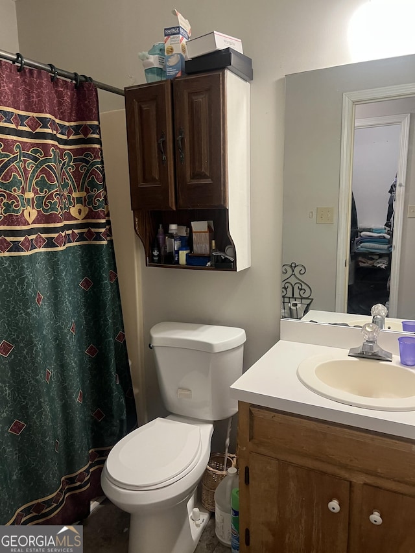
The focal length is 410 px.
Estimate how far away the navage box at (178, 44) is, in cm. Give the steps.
Edge pixels: (175, 9), (175, 77)
Real size: about 26.9 cm
Apparent size = 77 - 9 = 68 px
Distance = focal length * real size / apparent size = 410 * 26.9 / 68 = 162.2 cm
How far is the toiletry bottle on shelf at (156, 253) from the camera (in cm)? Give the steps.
Edge pixels: (154, 239), (156, 263)
Real size: about 11.2 cm
Apparent size = sqrt((156 - 154)^2 + (263 - 239)^2) = 24 px
Distance = focal length * real size / apparent size = 410 * 11.2 / 24 = 191.3 cm
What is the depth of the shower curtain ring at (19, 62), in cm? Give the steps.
Edge pixels: (13, 54), (23, 70)
Real size: about 6.6 cm
Apparent size = sqrt((23 - 13)^2 + (70 - 54)^2) = 19 px
Distance = focal length * real size / apparent size = 410 * 6.6 / 19 = 142.4 cm
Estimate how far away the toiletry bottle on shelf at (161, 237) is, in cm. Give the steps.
Edge pixels: (159, 225), (163, 254)
Real size: about 13.7 cm
Apparent size = sqrt((163 - 159)^2 + (254 - 225)^2) = 29 px
Distance = focal length * real size / apparent size = 410 * 13.7 / 29 = 193.7 cm
